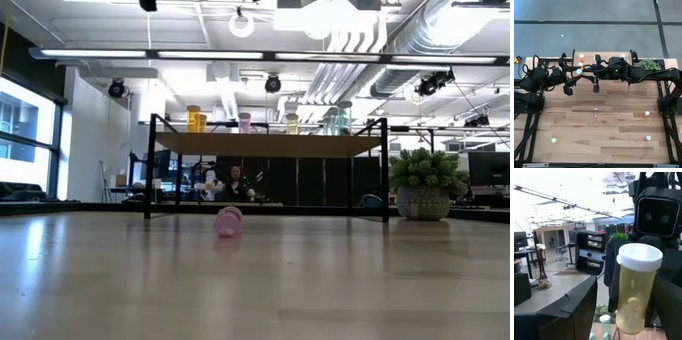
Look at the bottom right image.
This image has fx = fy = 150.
The bottle at 634,294 is located 0.7 in from the end effector's fingertips.
